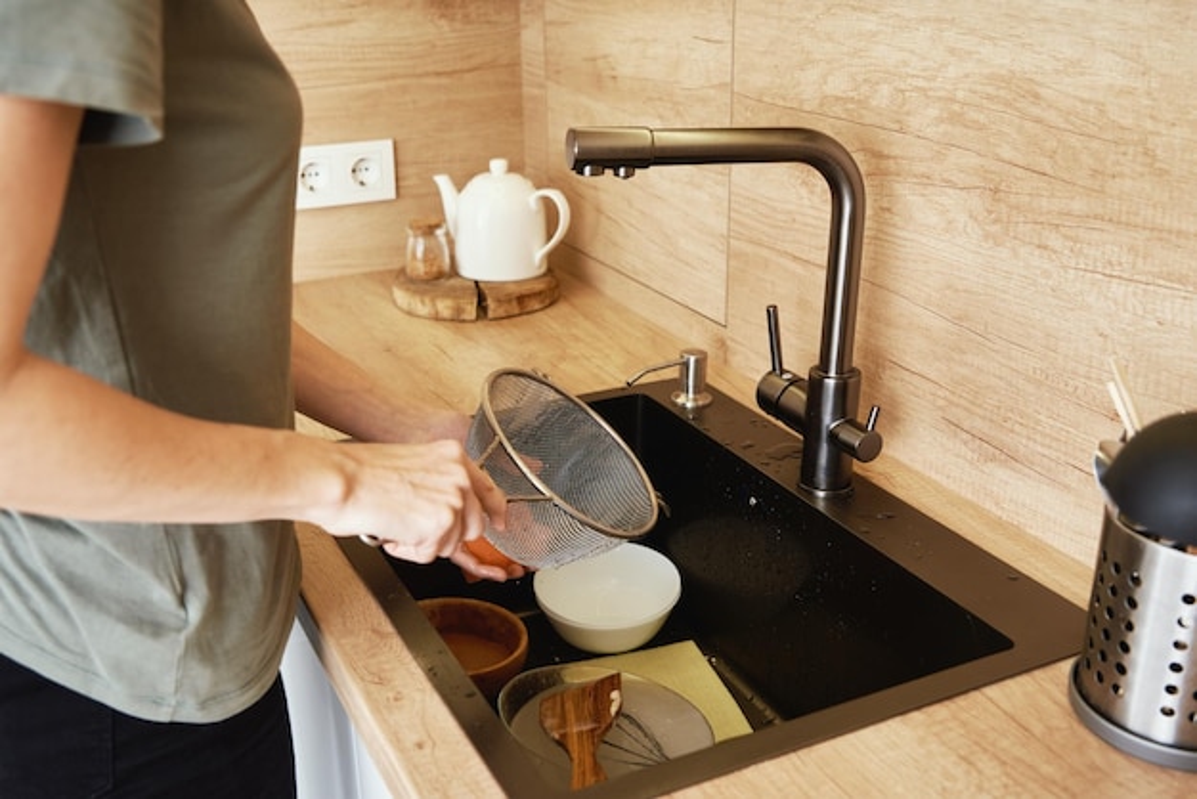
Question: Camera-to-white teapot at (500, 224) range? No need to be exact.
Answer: It's roughly 7 feet from the lens.

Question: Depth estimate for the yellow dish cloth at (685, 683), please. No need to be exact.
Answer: It's roughly 6 feet from the lens.

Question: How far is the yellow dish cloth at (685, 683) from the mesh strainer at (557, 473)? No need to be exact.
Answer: That's roughly 1 foot.

